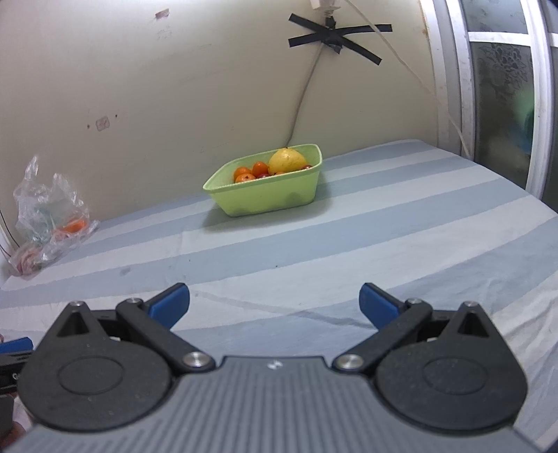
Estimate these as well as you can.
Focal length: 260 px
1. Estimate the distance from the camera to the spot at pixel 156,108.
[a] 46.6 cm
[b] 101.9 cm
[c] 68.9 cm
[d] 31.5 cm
[a] 46.6 cm
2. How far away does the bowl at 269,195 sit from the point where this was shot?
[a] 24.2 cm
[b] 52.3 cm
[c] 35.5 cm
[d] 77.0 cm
[c] 35.5 cm
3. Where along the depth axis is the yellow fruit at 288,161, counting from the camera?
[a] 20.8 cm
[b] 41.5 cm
[b] 41.5 cm
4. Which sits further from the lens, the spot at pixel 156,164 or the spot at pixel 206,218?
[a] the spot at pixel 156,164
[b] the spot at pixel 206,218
[a] the spot at pixel 156,164
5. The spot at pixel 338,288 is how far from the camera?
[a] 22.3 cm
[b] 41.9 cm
[a] 22.3 cm
